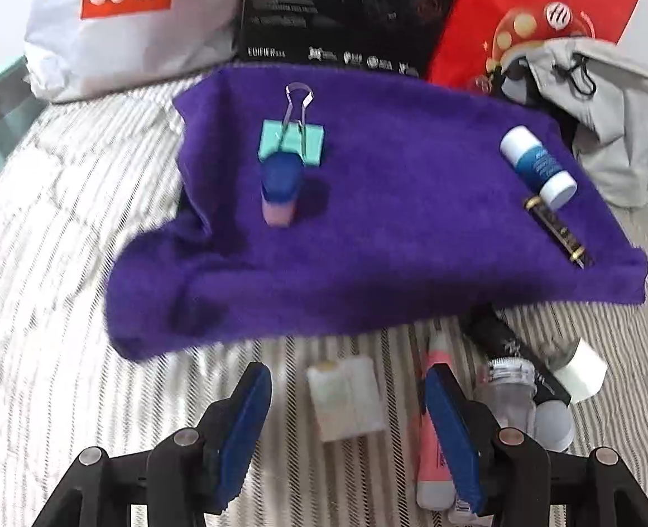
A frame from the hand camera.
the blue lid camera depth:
16.9 centimeters
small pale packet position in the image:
(349, 401)
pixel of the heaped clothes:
Heaped clothes not visible
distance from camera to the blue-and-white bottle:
24.0 centimeters
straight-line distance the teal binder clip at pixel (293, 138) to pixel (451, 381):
18.4 centimeters
